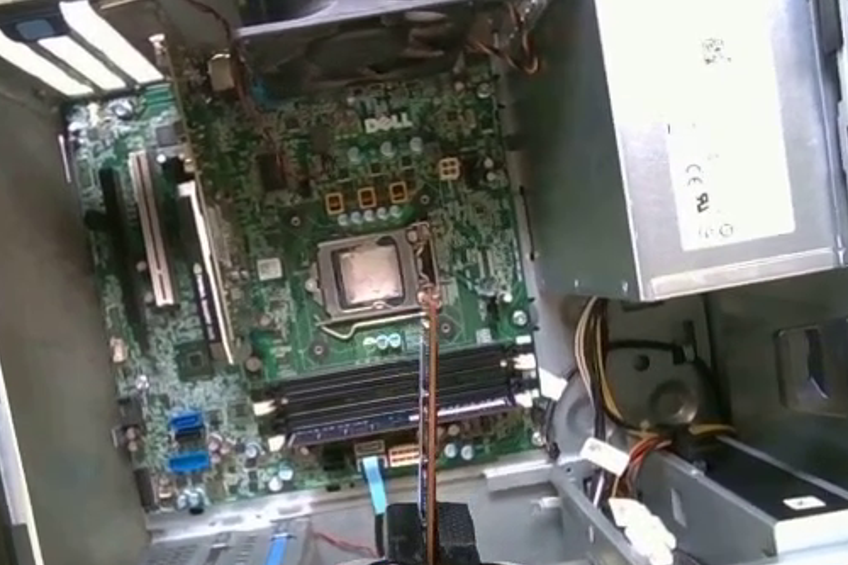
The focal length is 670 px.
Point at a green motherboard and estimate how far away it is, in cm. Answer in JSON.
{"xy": [334, 201], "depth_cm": 37.9}
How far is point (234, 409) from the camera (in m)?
0.392
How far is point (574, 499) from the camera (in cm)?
34.8
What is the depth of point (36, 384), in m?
0.304
